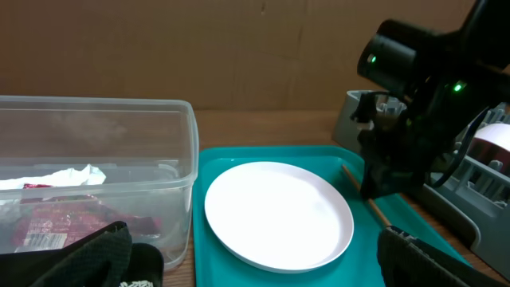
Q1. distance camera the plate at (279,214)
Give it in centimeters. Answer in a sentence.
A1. Relative to the camera, the plate at (279,214) sits at a depth of 33.4 centimeters.

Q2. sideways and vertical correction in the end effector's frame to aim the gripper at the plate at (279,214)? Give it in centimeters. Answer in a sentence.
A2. The sideways and vertical offset from the gripper's axis to the plate at (279,214) is 3.1 centimeters right and 15.7 centimeters down.

